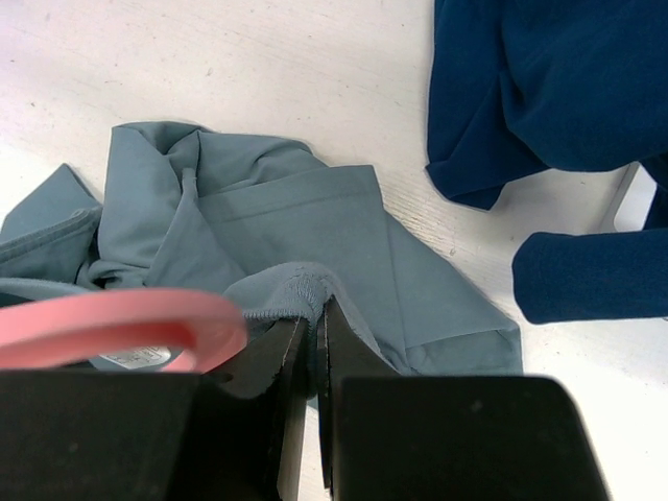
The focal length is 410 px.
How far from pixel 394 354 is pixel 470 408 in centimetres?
26.6

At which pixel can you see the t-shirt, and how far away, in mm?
[282,224], 306 mm

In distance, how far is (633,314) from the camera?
0.170 meters

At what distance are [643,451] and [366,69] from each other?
368mm

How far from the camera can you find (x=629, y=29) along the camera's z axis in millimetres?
171

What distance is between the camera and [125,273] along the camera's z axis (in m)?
0.293

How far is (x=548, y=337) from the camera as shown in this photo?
316 mm

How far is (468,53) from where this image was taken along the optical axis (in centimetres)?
28.8

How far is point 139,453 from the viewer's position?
3.0cm

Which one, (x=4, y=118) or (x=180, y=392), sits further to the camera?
(x=4, y=118)

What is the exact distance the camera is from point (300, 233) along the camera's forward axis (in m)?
0.303

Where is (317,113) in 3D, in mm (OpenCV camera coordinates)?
(-14, -120, 342)

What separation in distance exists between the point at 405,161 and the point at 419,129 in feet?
0.091

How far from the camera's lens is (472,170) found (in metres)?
0.293

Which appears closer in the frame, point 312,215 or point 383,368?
point 383,368

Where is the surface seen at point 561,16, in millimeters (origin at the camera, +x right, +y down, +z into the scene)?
(124, -132, 222)

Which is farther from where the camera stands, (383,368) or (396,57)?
(396,57)
